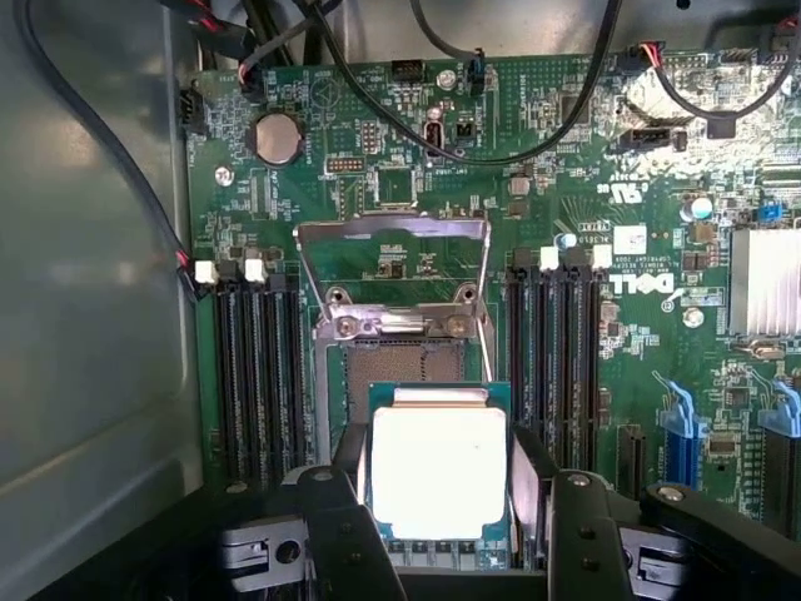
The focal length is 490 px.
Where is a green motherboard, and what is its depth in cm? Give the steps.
Location: (635, 207)
Edges: (209, 296), (731, 296)
Apparent span = 731 − 209 = 522 px
True span ≈ 22.0 cm
Distance = focal length × true span ÷ apparent span = 490 × 22.0 ÷ 522 = 20.7 cm
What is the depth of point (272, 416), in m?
0.217
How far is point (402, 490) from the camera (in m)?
0.138
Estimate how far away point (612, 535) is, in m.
0.082
